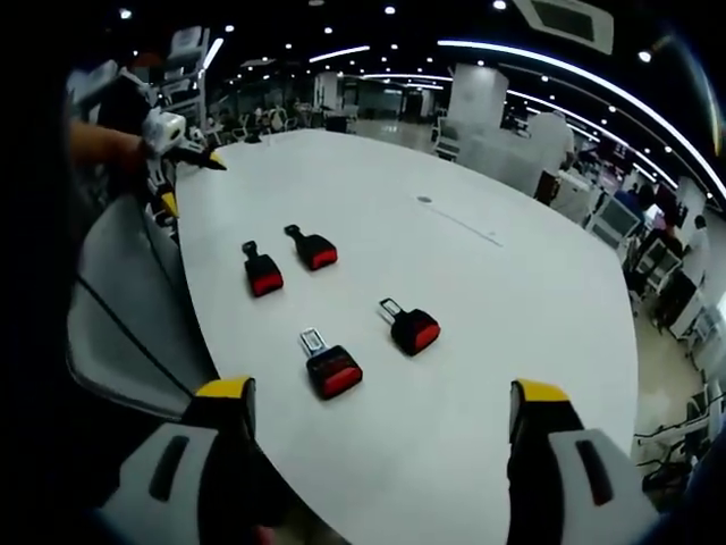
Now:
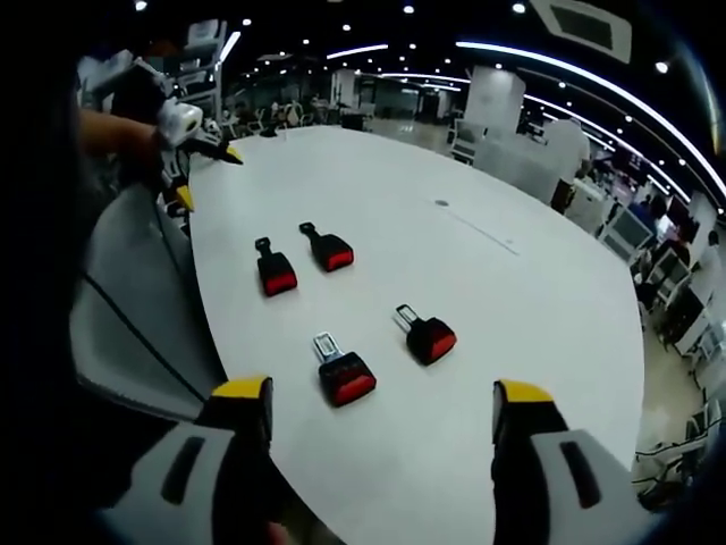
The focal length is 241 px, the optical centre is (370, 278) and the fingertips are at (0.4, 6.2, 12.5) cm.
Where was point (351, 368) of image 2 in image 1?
[337, 361]
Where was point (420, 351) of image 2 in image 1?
[404, 342]
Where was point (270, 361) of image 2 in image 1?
[259, 358]
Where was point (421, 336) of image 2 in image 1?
[405, 328]
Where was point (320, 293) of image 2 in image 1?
[306, 291]
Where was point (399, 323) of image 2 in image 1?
[384, 316]
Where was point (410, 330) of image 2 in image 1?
[394, 323]
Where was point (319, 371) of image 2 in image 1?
[307, 366]
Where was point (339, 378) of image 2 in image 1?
[326, 371]
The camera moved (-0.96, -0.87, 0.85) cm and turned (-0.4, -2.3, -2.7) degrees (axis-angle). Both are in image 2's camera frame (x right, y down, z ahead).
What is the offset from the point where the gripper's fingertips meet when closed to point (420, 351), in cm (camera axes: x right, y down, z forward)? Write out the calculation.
Match in image 1: (404, 342)
Lens distortion: small
Corrected for the turn = (404, 342) rotated by (0.4, 2.3, 2.7) degrees = (411, 342)
Parallax in x = 411 − 420 = -9 px, too small to triangulate
Depth by eye ≈ 27.2 cm
Right of the camera ≈ 5.8 cm
Down from the camera ≈ 8.7 cm
Offset = (right, down, depth) − fingertips = (5.8, 8.7, 27.2) − (0.4, 6.2, 12.5) = (5.4, 2.5, 14.7) cm
Would closing now pinch that exact spot? no
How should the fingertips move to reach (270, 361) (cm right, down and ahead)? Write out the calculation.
Match in image 1: (259, 358)
Lens distortion: noticeable, but triangulation still works here
Corrected for the turn = (259, 358) rotated by (0.4, 2.3, 2.7) degrees = (267, 350)
Parallax in y = 350 − 361 = -11 px
Pixels from centre = 350 − 278 = 72 px
Depth = (focal length × move down − pixels from centre × move ahead) ÷ parallax = (241 × (-0.87) − 72 × 0.85) ÷ (-11) = (-209.67 − 61.2) ÷ (-11) = -270.87 ÷ (-11) = 24.6 cm
Right of the camera ≈ -11.4 cm
Down from the camera ≈ 9.5 cm
Offset = (right, down, depth) − fingertips = (-11.4, 9.5, 24.6) − (0.4, 6.2, 12.5) = (-11.8, 3.3, 12.1) cm
Would closing now pinch that exact spot? no
